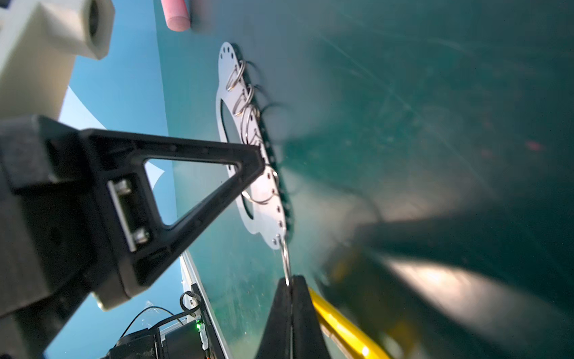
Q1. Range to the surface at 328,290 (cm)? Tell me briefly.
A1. That's 11.9 centimeters.

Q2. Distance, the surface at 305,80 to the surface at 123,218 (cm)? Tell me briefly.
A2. Roughly 9.4 centimeters.

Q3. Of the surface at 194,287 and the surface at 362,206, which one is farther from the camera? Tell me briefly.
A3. That's the surface at 194,287.

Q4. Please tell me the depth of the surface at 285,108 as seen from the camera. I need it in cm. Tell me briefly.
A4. It's roughly 12.2 centimeters from the lens.

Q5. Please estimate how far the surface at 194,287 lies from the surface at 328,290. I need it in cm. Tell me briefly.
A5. roughly 45.2 centimeters

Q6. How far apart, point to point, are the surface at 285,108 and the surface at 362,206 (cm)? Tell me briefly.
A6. Looks like 6.4 centimeters.

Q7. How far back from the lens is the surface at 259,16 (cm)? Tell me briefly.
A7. It's roughly 12.8 centimeters from the lens.

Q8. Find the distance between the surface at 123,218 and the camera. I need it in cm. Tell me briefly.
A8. Roughly 9.2 centimeters from the viewpoint.

